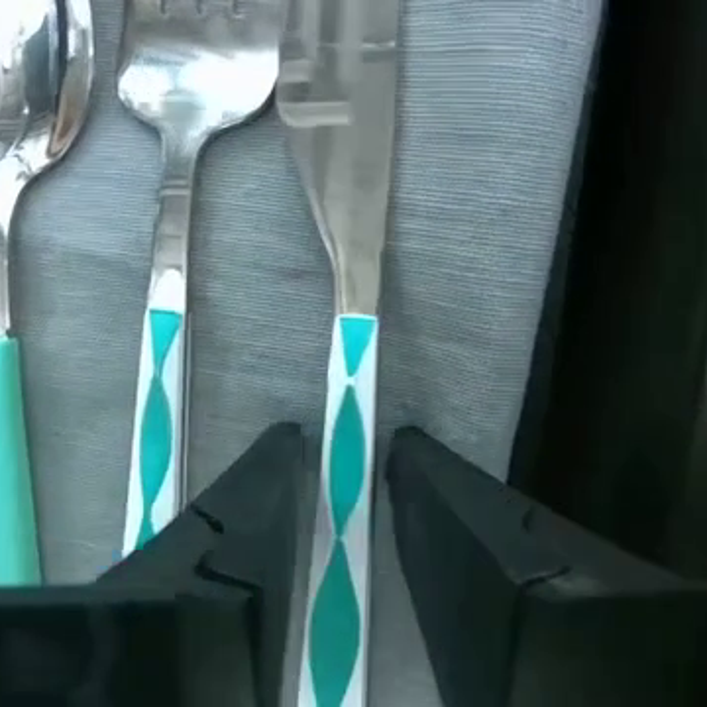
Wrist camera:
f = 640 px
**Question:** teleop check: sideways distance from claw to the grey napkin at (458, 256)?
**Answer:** Right 1.4 cm

